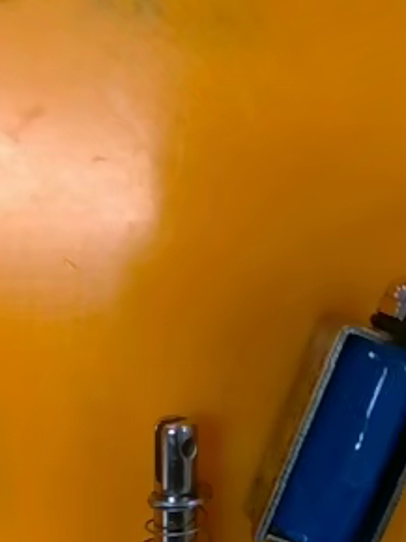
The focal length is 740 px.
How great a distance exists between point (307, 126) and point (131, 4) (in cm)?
2.8

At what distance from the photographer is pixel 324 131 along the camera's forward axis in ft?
0.334

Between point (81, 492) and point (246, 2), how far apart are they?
0.071 meters

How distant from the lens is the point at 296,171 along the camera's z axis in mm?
102

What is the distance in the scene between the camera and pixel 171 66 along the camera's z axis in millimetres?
101

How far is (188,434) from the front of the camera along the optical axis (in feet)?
0.324

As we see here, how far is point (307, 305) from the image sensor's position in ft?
0.337

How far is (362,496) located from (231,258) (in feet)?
0.118

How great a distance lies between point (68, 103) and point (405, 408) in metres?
0.059

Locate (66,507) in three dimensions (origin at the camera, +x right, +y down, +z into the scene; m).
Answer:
(-0.020, 0.034, 0.104)

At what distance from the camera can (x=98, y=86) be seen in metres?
0.101

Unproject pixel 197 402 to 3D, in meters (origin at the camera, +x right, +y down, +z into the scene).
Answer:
(-0.001, 0.019, 0.103)

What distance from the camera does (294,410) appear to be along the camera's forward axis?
103 millimetres

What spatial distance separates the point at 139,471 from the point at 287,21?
65 millimetres

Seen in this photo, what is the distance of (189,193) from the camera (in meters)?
0.102

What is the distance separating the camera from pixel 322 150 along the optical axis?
0.102 m

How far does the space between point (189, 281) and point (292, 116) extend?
26 mm

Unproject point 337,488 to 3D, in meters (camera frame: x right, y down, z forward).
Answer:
(0.017, 0.027, 0.089)
